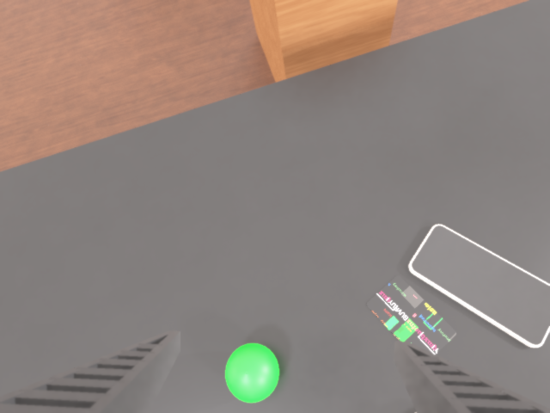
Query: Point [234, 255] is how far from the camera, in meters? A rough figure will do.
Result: 0.45 meters
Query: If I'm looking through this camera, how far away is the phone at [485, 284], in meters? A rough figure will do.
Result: 0.39 meters
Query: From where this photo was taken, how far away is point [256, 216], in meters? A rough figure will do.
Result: 0.47 meters
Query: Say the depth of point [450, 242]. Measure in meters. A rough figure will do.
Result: 0.41 meters
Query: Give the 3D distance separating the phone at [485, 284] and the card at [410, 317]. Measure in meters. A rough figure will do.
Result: 0.09 meters
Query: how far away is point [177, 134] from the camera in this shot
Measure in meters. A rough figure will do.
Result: 0.55 meters
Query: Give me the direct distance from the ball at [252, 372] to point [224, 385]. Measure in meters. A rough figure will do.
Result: 0.07 meters
